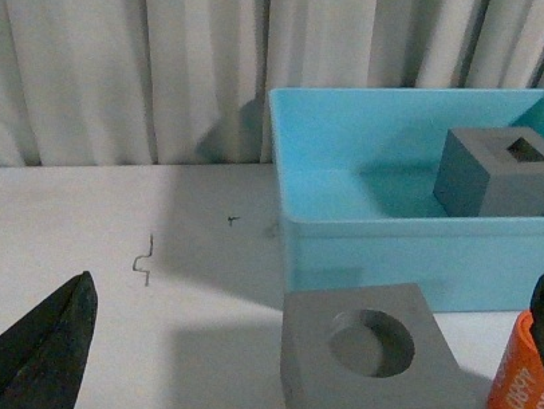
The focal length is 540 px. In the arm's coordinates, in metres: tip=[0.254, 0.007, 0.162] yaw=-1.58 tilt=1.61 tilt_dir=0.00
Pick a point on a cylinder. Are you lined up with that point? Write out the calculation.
Cylinder: at (523, 390)
Spot straight below the gripper: below the image
Offset right in the image ≈ 0.161 m
Offset up in the image ≈ 0.140 m
Image right, in the arm's axes = (cos(yaw), sin(yaw)) = (cos(-1.58), sin(-1.58)) = (-0.009, -1.000)
Image up, in the arm's axes = (-sin(yaw), cos(yaw)) = (1.000, -0.009)
Move = offset right × image right + offset up × image up = 0.161 × (-0.009, -1.000) + 0.140 × (1.000, -0.009) = (0.139, -0.162) m
Target = tip + move = (0.254, 0.007) + (0.139, -0.162) = (0.393, -0.155) m
Length of the move = √(0.139² + (-0.162)²) = 0.213 m
Lined up (within 0.02 m)? 0.213 ≥ 0.02, so no
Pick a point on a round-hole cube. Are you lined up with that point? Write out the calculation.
Round-hole cube: at (374, 381)
Spot straight below the gripper: below the image
Offset right in the image ≈ 0.062 m
Offset up in the image ≈ 0.121 m
Image right, in the arm's axes = (cos(yaw), sin(yaw)) = (cos(-1.58), sin(-1.58)) = (-0.009, -1.000)
Image up, in the arm's axes = (-sin(yaw), cos(yaw)) = (1.000, -0.009)
Move = offset right × image right + offset up × image up = 0.062 × (-0.009, -1.000) + 0.121 × (1.000, -0.009) = (0.120, -0.063) m
Target = tip + move = (0.254, 0.007) + (0.120, -0.063) = (0.374, -0.056) m
Length of the move = √(0.120² + (-0.063)²) = 0.136 m
Lined up (within 0.02 m)? 0.136 ≥ 0.02, so no
